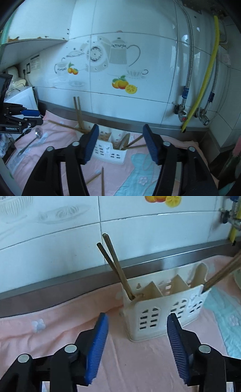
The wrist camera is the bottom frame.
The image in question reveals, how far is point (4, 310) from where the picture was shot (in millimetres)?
349

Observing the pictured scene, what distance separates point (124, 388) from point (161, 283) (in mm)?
233

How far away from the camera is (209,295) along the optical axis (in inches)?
17.61

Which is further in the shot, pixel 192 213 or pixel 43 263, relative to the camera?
pixel 192 213

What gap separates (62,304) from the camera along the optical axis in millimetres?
388

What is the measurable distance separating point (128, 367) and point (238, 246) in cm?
55.5

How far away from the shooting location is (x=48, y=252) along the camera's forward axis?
32.0 cm

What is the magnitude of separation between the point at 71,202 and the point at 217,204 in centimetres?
39.4

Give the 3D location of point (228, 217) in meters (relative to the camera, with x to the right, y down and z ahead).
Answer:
(0.325, -0.224, 0.375)

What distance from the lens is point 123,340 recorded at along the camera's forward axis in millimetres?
372

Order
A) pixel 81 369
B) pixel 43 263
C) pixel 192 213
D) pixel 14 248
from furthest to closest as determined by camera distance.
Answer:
pixel 192 213, pixel 43 263, pixel 14 248, pixel 81 369

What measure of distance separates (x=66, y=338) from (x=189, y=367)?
1.161ft

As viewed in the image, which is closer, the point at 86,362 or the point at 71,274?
the point at 86,362

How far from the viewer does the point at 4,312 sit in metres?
0.353

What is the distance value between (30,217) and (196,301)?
14.97 inches

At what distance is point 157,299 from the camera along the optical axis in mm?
272

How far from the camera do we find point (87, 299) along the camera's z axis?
0.389 meters

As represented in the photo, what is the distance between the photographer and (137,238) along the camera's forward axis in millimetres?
370

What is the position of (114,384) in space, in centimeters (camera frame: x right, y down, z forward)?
(-1.6, 18.6, 30.0)

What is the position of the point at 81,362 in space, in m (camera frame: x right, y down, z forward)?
(-0.020, 0.035, 0.078)

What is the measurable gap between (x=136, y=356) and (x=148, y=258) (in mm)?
238

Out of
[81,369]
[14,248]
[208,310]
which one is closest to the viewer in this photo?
[81,369]

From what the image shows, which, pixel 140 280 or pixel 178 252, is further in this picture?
pixel 178 252
